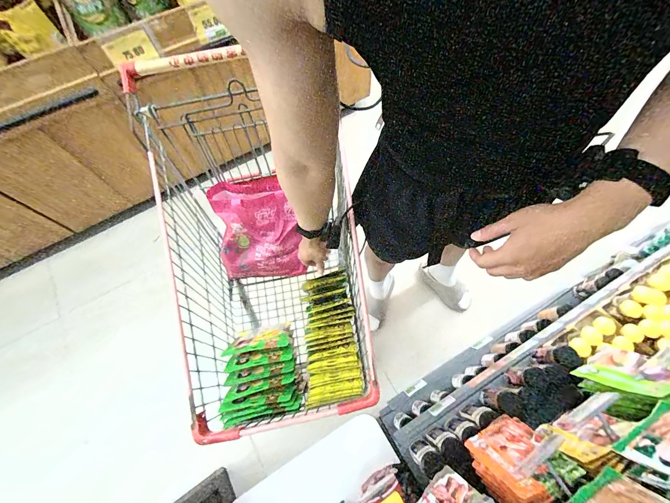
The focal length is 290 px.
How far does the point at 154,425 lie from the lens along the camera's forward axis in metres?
0.876

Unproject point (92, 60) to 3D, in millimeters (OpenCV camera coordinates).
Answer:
(-773, -612, 915)

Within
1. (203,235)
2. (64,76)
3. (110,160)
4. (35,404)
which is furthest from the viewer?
(110,160)

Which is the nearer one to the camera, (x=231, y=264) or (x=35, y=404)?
(x=35, y=404)

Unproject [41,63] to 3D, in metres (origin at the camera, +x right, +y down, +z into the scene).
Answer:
(-0.902, -0.580, 0.883)

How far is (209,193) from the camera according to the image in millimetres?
770

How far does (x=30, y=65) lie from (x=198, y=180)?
0.665 metres

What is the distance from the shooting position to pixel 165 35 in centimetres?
95.9

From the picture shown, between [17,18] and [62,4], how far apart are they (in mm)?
124

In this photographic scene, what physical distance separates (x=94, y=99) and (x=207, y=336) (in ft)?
3.154

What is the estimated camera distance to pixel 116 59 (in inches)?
36.35

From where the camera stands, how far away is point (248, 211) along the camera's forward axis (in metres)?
0.735

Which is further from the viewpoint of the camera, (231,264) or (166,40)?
(166,40)

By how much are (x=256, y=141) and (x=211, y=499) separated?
1087mm

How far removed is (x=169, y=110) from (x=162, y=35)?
1.651 feet

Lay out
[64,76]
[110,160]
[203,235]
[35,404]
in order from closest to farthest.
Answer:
[35,404] < [203,235] < [64,76] < [110,160]

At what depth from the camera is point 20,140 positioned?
0.990m

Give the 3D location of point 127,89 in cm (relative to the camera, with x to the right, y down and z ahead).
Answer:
(-45.8, -35.9, 63.5)

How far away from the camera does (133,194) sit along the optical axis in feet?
4.520

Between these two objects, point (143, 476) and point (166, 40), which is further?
point (166, 40)

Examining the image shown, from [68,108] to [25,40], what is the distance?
18.2 cm

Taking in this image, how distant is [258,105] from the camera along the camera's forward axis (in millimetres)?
669

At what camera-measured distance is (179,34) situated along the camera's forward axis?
0.999 metres
